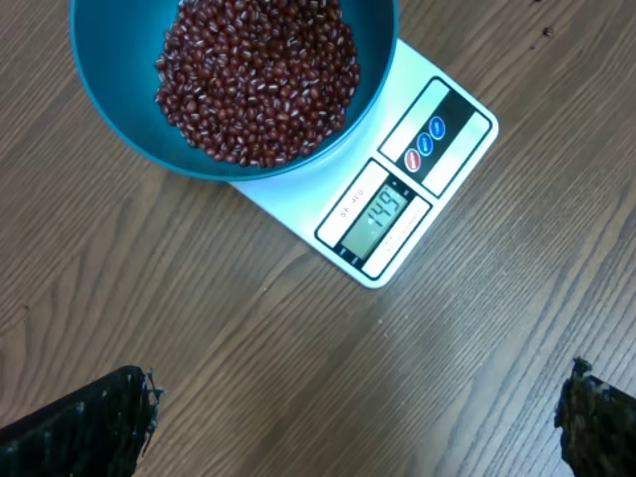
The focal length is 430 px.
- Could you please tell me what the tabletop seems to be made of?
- It seems to be made of wood, or something with a wood-grain finish.
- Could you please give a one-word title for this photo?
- Weighing
- Looking at this photo, what's the depth of the bowl at pixel [114, 121], in meters? Reply in plain English.
- Close to 0.229 m.
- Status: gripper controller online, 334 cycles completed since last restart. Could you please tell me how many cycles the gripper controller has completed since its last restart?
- 334 cycles
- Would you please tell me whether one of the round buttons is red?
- Yes, one of the round buttons is red.
